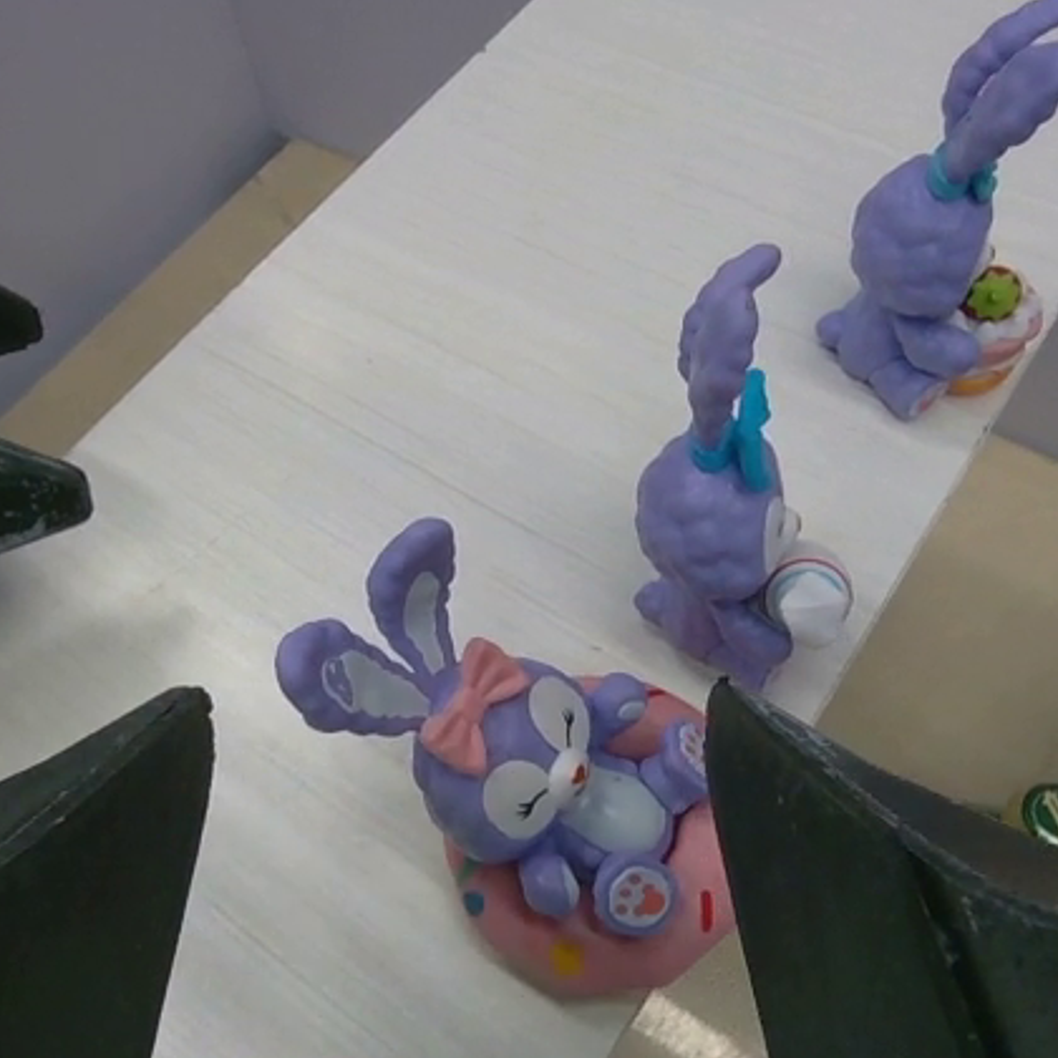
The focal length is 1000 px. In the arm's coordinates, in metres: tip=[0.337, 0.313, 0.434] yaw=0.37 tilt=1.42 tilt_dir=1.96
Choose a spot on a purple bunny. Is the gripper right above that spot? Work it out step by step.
Purple bunny: at (520, 779)
Where the gripper would land: (464, 742)
Error right in the picture ≈ 0.009 m
Error up in the picture ≈ -0.002 m
Picture right, in the arm's axes = (cos(yaw), sin(yaw)) = (cos(0.37), sin(0.37)) = (0.932, 0.362)
Picture up, in the arm's axes = (-sin(yaw), cos(yaw)) = (-0.362, 0.932)
Move = error right × picture right + error up × picture up = 0.009 × (0.932, 0.362) + (-0.002) × (-0.362, 0.932) = (0.009, 0.001) m
Target = tip + move = (0.337, 0.313) + (0.009, 0.001) = (0.346, 0.314) m
Distance to move = √(0.009² + 0.001²) = 0.009 m
Lined up (within 0.02 m)? 0.009 < 0.02, so yes
